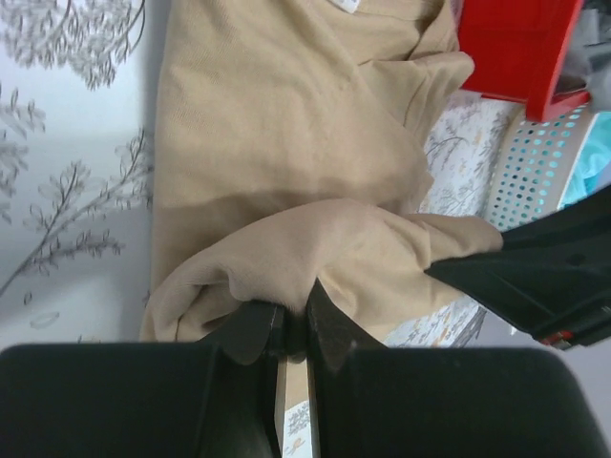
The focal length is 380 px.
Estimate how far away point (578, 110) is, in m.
0.405
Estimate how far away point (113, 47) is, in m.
0.120
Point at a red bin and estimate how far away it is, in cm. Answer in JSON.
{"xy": [516, 49], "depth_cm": 25.8}
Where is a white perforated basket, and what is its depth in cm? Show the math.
Location: (535, 162)
Edge pixels: (499, 149), (570, 179)
Size in pixels = √((570 − 499)² + (179 − 149)²) = 77 px
Real size ≈ 8.8 cm
Distance = focal length × real size ÷ size in pixels = 380 × 8.8 ÷ 77 = 43.4 cm
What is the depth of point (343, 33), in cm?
19.5
